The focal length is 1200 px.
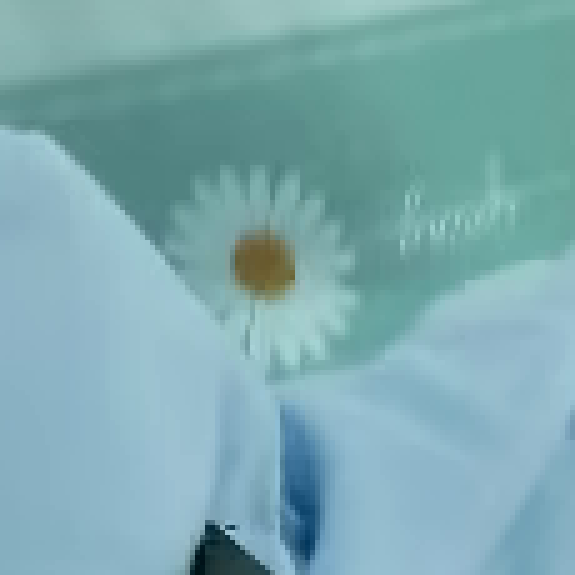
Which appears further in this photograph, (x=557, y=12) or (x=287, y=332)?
(x=557, y=12)

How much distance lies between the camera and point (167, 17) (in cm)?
68.3

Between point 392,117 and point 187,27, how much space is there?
13.9cm

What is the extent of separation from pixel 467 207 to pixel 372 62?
0.105 metres

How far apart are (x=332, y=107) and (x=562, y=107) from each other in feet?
0.588

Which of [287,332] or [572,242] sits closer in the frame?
[287,332]

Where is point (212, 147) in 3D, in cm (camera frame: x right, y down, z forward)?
(-4.2, -7.8, 67.3)

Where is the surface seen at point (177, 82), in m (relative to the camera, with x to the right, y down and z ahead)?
(-0.061, -0.114, 0.675)

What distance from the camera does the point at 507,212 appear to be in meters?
0.765

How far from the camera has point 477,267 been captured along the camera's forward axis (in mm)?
740

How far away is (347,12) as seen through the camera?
74.8cm

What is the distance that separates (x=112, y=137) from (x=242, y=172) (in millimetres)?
78

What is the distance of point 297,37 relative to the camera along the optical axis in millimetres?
725

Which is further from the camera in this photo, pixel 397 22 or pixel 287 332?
pixel 397 22

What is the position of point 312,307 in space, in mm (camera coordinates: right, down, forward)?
(14, 11, 673)

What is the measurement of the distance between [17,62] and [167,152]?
3.64 inches

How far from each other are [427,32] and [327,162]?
5.01 inches

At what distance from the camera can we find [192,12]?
2.272 feet

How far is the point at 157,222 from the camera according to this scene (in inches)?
25.24

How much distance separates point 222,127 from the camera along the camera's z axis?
2.233ft

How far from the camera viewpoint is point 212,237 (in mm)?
655
